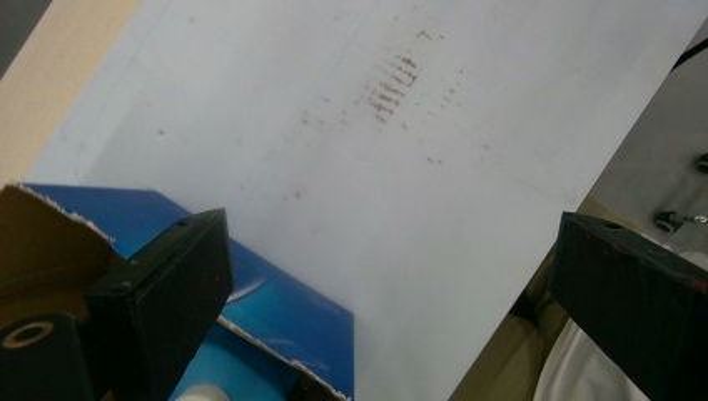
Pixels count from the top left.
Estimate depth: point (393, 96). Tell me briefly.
Point (393, 96) is at a depth of 38.4 cm.
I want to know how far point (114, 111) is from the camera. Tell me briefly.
From the viewpoint of this photo, point (114, 111) is 38.2 cm away.
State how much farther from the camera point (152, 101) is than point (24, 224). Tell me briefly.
From the viewpoint, point (152, 101) is farther than point (24, 224) by approximately 12.7 cm.
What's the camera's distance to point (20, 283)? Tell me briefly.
From the lens, point (20, 283) is about 27.6 cm away.
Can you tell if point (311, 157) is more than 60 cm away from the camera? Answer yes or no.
no
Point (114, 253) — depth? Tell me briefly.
Seen from the camera, point (114, 253) lies at a depth of 38.1 cm.
